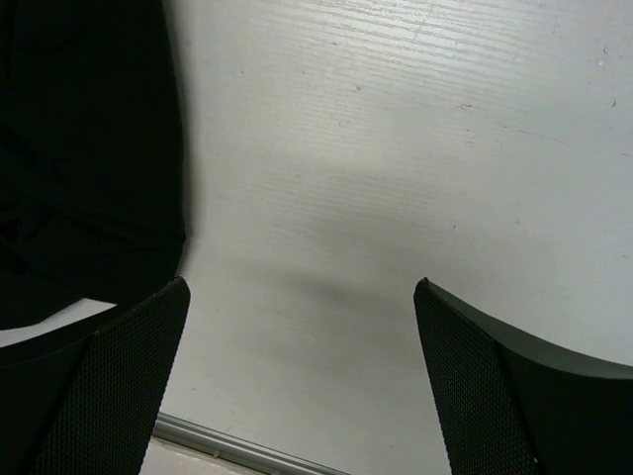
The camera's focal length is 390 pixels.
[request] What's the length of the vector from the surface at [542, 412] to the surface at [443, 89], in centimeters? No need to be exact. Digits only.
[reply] 20
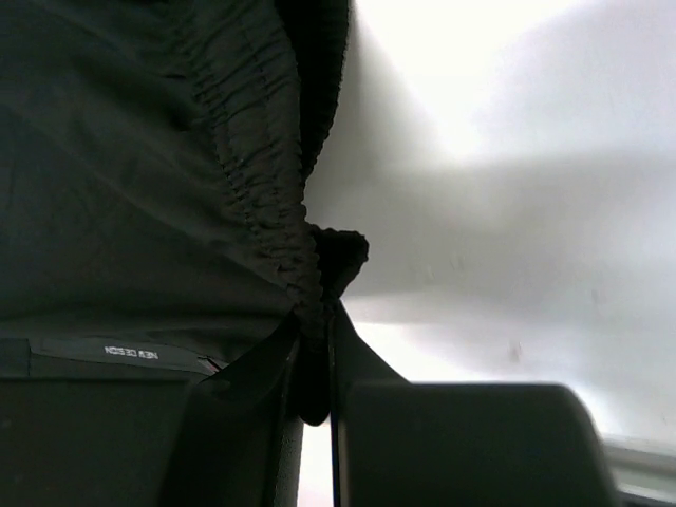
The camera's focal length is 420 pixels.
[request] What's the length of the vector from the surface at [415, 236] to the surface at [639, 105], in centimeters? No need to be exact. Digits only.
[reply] 8
